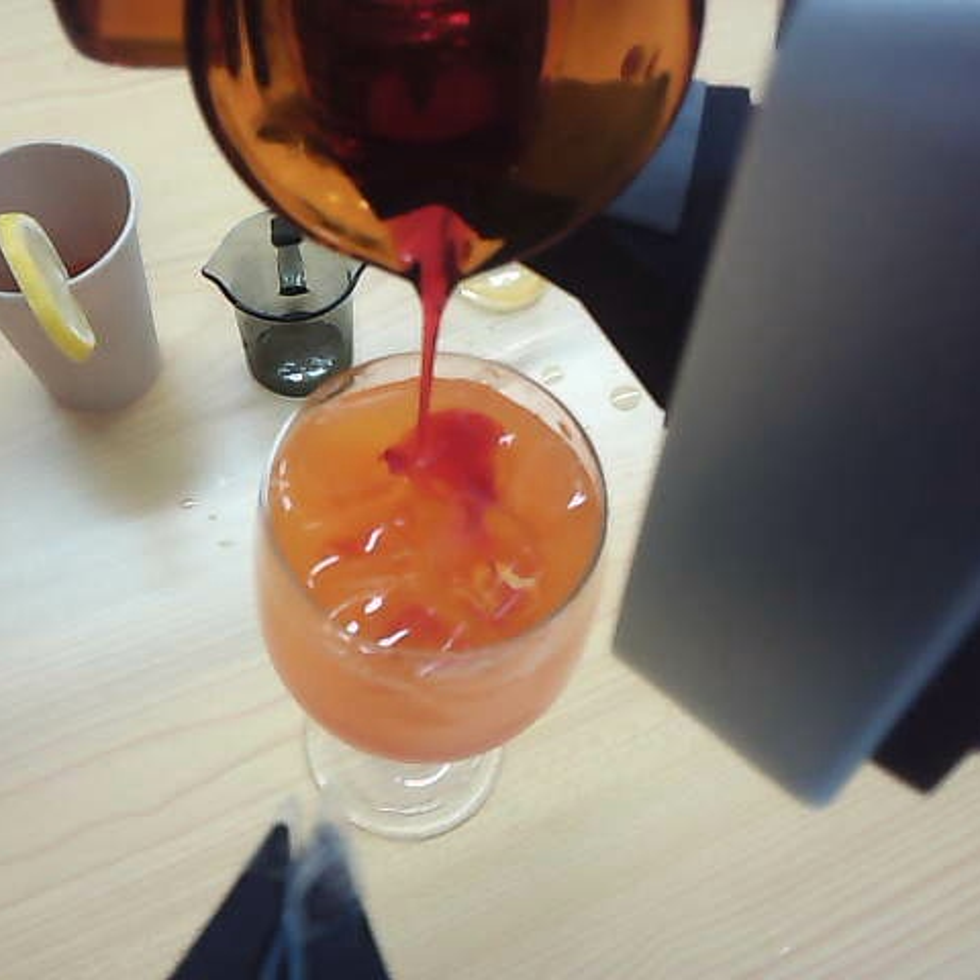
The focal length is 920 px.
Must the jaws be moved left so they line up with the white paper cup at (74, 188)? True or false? true
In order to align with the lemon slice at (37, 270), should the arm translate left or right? left
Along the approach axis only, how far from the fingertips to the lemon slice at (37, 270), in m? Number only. 0.23
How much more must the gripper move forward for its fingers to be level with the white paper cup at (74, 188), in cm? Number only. 32
